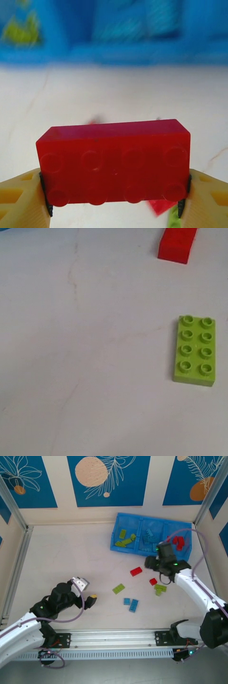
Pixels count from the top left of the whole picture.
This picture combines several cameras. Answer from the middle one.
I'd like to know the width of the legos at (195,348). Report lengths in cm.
3 cm
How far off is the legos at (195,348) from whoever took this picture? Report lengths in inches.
10 in
